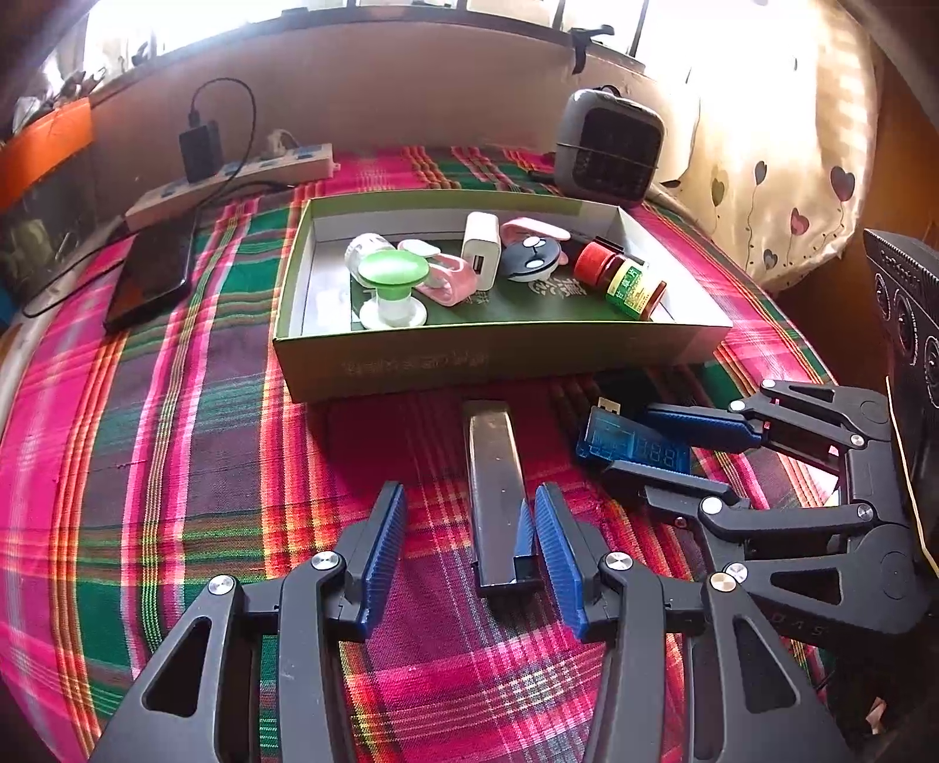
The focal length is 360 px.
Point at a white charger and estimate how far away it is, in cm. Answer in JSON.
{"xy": [482, 250], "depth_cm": 18.1}
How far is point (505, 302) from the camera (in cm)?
19.9
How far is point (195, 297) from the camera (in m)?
0.176
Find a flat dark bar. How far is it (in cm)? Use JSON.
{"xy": [496, 493], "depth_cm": 12.3}
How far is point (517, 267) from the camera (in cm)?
20.0
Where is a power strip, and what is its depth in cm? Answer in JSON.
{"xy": [235, 182], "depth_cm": 26.5}
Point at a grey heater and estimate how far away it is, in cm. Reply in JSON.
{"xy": [611, 147], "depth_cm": 29.0}
